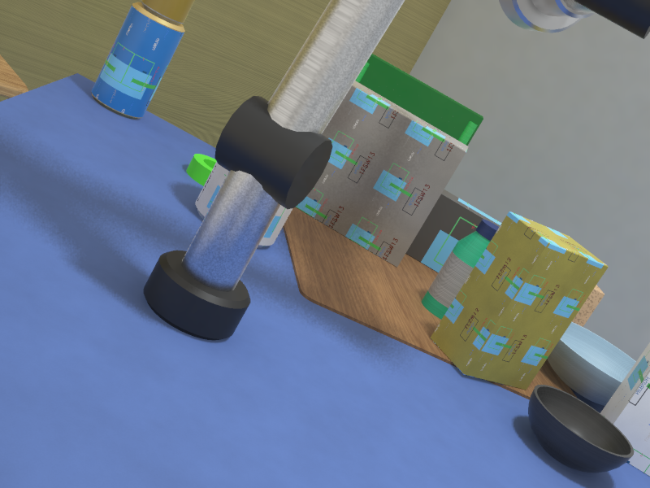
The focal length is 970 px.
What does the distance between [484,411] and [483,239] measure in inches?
8.83

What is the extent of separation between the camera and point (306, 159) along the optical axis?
2.149 feet

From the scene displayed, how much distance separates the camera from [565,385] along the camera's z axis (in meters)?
1.06

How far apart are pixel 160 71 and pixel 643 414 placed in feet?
2.12

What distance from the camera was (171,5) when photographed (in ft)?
3.55

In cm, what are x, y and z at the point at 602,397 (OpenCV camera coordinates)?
(29.3, 16.2, 102.0)

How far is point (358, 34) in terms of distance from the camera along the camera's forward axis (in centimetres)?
66.0

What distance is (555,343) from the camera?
953 mm

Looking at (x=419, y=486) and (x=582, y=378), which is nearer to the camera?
(x=419, y=486)

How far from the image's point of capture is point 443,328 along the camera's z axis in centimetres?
95.0

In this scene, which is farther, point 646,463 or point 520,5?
point 646,463

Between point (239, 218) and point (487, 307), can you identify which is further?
point (487, 307)

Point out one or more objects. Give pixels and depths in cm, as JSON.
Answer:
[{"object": "can", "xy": [136, 63], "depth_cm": 109.8}, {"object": "box", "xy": [381, 173], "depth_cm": 111.6}, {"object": "bowl", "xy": [582, 424], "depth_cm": 90.1}]

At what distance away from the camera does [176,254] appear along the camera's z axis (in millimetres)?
720

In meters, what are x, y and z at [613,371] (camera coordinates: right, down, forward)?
(0.336, 0.148, 1.127)

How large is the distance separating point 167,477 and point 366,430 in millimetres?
214

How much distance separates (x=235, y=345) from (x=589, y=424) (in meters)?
0.37

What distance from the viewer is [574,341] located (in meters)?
1.14
